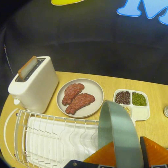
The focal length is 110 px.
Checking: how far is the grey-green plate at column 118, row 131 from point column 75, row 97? My estimate is 14.2 inches.
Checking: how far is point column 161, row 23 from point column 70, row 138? My estimate is 26.7 inches.
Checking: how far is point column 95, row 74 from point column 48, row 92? My estimate is 13.1 inches.
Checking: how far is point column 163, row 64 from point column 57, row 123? My estimate is 25.6 inches.
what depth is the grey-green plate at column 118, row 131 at About 3.4 inches from the camera.
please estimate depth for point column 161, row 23 Its depth is about 13.3 inches.
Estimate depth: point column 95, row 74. It's 26.2 inches away.
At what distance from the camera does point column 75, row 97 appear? Looks like 17.4 inches.
